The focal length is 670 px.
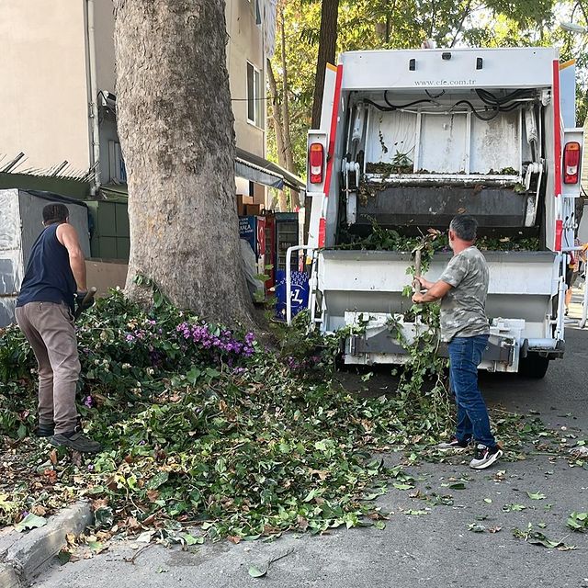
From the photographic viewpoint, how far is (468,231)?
4773 millimetres

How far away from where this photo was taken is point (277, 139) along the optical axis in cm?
2448

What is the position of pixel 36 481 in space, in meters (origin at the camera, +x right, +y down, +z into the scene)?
(-1.54, 1.12, 3.98)

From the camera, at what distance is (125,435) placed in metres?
4.58

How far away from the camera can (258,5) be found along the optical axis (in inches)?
623

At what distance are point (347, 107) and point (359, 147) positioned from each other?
42 cm

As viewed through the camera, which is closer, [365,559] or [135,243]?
[365,559]

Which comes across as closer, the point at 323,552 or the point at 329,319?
the point at 323,552

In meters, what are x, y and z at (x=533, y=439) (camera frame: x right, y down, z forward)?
(1.86, 1.13, 5.17)

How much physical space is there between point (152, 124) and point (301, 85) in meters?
18.5

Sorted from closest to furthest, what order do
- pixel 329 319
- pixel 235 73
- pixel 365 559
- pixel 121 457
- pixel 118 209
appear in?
pixel 365 559 < pixel 121 457 < pixel 329 319 < pixel 118 209 < pixel 235 73

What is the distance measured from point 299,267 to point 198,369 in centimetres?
237

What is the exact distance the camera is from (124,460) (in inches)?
167

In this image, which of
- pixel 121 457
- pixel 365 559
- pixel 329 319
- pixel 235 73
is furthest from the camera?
pixel 235 73

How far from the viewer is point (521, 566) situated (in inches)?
125

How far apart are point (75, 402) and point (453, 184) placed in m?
4.18

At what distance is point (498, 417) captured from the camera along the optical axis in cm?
571

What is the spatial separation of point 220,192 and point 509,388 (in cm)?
353

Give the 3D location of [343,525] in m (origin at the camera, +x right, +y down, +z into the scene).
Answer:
(0.27, 1.27, 3.64)

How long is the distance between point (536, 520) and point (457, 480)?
2.28ft

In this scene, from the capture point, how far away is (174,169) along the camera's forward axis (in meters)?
6.06

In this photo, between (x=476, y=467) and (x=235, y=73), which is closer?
(x=476, y=467)

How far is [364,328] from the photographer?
5742 millimetres
